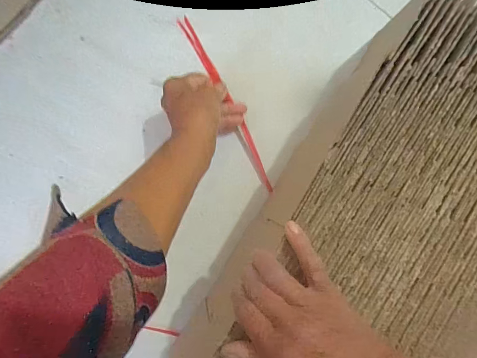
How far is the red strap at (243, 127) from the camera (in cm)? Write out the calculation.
Endpoints: (182, 18), (272, 189)
Physical span ≈ 22.6 cm
Span in the image = √((272 − 182)² + (189 − 18)²) = 193 px
Focal length ≈ 340 px
Depth = focal length × physical span ÷ span in the image = 340 × 22.6 ÷ 193 = 39.8 cm
